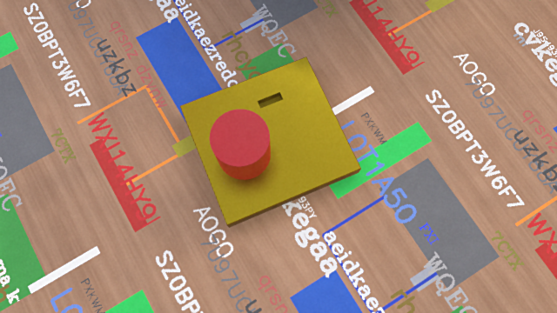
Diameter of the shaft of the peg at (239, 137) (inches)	1.2 in
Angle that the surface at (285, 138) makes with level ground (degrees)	0°
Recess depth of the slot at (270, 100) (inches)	0.2 in
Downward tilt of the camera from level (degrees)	75°
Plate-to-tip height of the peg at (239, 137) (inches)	1.2 in
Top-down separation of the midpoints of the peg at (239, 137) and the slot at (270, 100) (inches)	1.5 in
